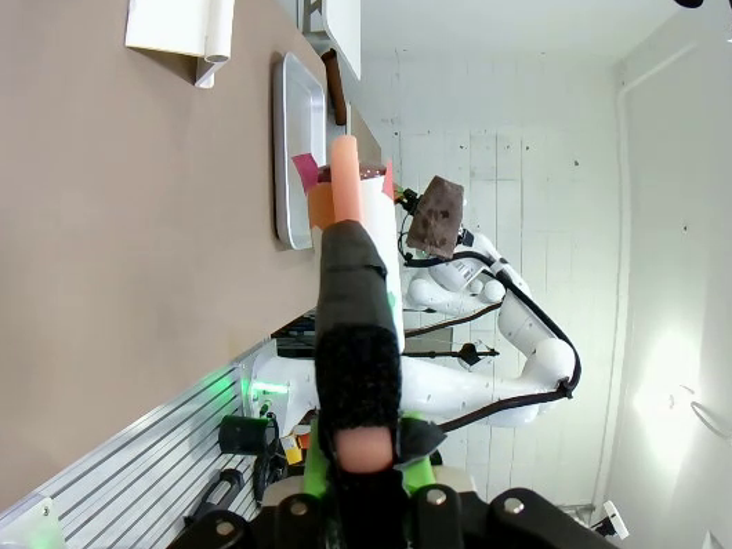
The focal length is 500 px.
The depth of the surface at column 537, row 286 is 3.85 meters.
Of the surface at column 717, row 73 and the surface at column 221, row 284, the camera is farther from the surface at column 717, row 73.
Measured from the camera, the surface at column 634, row 399 is 3.35 meters away.
The surface at column 470, row 32 has a depth from the camera of 3.33 meters.
Seen from the camera, the surface at column 449, row 14 lies at a depth of 3.08 meters.
The distance from the camera to the surface at column 7, row 269 is 0.28 meters.
